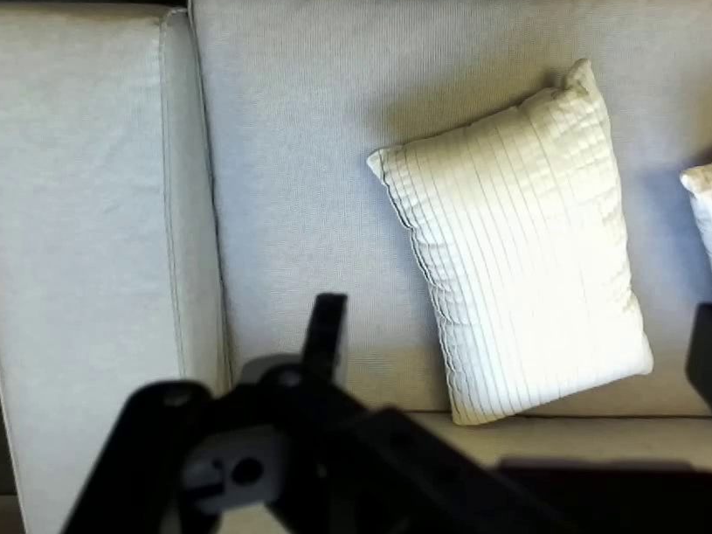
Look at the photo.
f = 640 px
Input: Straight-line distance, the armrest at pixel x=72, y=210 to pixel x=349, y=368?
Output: The Euclidean distance from the armrest at pixel x=72, y=210 to pixel x=349, y=368 measures 420 mm.
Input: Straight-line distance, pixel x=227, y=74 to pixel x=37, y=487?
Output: The Euclidean distance from pixel x=227, y=74 to pixel x=37, y=487 measures 610 mm.
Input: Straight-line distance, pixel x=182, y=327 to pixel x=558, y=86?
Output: The Euclidean distance from pixel x=182, y=327 to pixel x=558, y=86 measures 565 mm.
